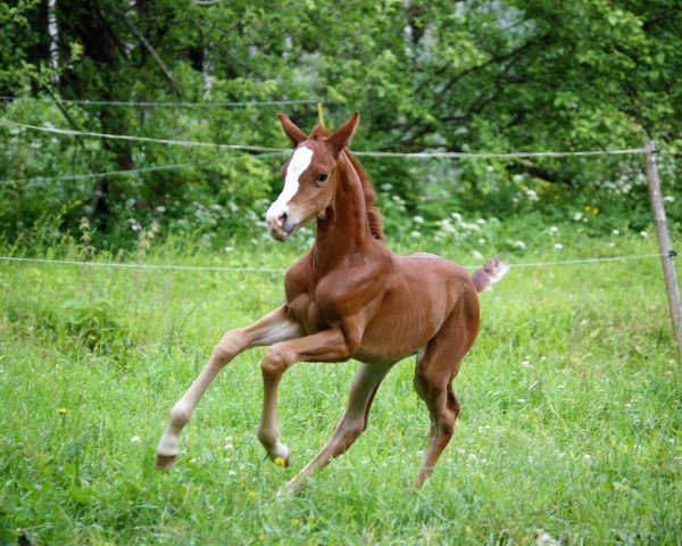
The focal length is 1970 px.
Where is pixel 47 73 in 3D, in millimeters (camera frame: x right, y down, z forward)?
(-2883, -1957, 19375)

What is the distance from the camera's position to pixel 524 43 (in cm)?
2670

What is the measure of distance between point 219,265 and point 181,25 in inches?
116

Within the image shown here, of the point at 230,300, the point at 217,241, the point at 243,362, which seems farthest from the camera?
the point at 217,241

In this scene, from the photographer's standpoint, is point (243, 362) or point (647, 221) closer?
point (243, 362)

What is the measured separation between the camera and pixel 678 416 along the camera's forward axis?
13969mm

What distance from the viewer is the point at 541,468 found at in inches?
440

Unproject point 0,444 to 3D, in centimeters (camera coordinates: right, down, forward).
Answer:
(-172, 86, 998)

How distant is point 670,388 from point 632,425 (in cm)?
138

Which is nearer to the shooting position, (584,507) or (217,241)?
(584,507)

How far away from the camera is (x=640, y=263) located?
2345 centimetres

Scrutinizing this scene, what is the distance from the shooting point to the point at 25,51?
2131 centimetres

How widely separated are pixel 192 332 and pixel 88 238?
124cm

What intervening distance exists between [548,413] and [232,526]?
18.6ft

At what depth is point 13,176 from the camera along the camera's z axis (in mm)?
20891

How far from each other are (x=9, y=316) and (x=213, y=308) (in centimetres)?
235

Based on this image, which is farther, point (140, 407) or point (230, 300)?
point (230, 300)

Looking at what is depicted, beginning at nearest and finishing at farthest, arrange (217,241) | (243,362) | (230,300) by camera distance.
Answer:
(243,362) → (230,300) → (217,241)

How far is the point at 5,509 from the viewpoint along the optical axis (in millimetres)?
8437

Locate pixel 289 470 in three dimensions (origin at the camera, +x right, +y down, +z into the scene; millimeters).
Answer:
(-273, 1039, 10406)

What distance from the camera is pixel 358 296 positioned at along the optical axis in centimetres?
946

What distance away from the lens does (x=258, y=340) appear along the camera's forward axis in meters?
9.28

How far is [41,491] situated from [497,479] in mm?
2813
